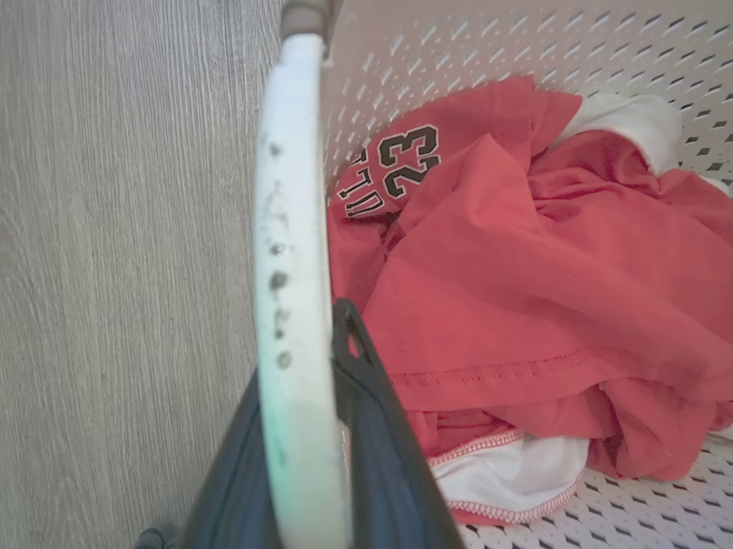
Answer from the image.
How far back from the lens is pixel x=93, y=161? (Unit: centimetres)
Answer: 29.6 cm.
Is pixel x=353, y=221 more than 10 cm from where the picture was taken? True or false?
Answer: True.
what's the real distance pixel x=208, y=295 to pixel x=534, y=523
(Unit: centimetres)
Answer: 28.1 cm.
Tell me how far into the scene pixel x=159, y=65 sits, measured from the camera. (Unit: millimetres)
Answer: 307 mm.
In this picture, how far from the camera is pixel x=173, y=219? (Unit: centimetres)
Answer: 31.4 cm.
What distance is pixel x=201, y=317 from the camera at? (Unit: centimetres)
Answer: 32.5 cm.
